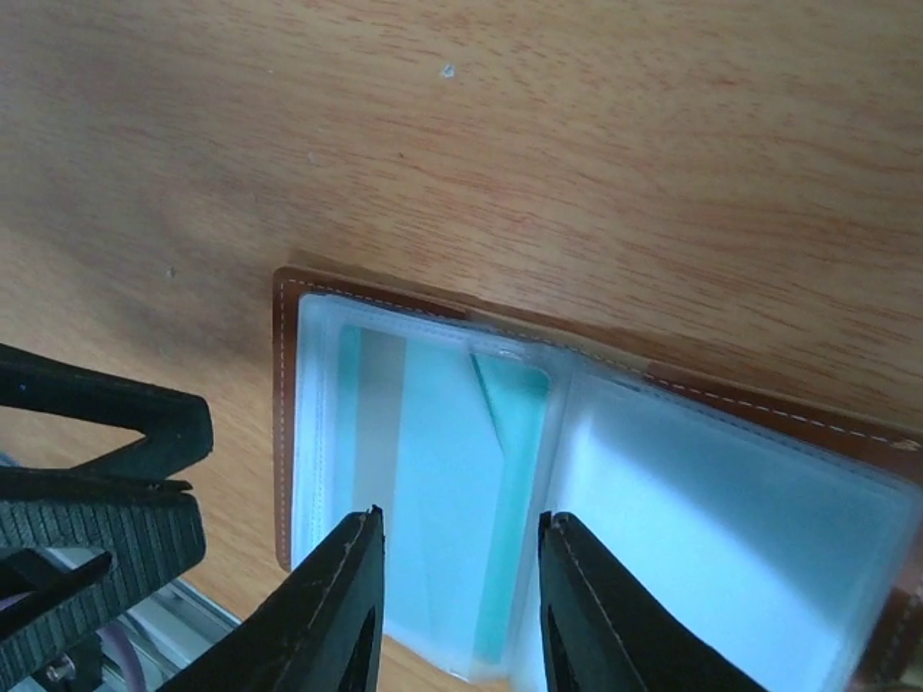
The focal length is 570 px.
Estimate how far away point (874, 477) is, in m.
0.098
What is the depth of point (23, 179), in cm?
20.6
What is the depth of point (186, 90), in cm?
16.1
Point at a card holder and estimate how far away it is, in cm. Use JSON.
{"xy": [566, 433], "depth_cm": 12.2}
